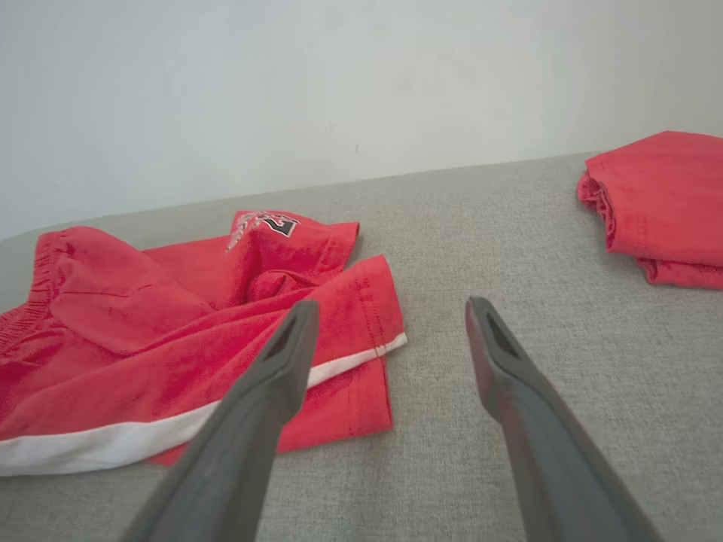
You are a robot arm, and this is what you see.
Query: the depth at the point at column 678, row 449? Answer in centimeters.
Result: Around 12.9 centimeters.
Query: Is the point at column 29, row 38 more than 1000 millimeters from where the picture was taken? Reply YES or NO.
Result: NO
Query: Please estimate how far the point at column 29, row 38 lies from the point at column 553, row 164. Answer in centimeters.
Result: Just about 77.6 centimeters.
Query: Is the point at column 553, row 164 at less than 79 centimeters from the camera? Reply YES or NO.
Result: YES
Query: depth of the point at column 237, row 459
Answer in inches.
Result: 2.5 inches from the camera.
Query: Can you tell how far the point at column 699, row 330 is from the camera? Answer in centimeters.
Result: 16.9 centimeters from the camera.
